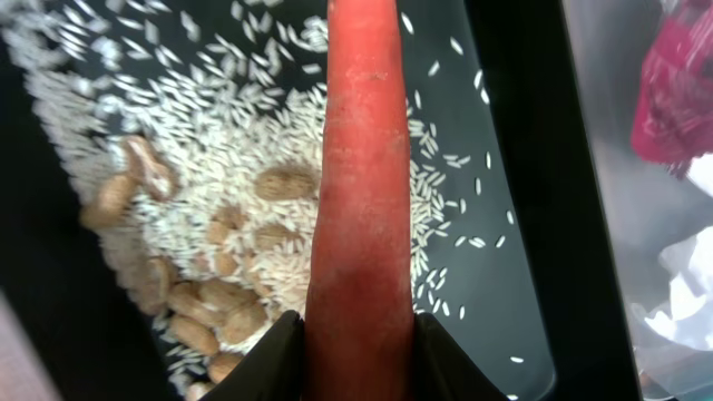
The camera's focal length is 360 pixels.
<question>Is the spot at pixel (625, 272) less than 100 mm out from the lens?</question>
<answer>no</answer>
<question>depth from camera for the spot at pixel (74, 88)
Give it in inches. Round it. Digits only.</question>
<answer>5</answer>
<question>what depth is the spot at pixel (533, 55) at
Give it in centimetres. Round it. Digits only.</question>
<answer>12</answer>
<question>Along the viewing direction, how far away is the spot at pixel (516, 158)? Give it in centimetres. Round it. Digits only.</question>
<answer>15</answer>
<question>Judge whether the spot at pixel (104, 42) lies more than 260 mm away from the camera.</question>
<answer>no</answer>
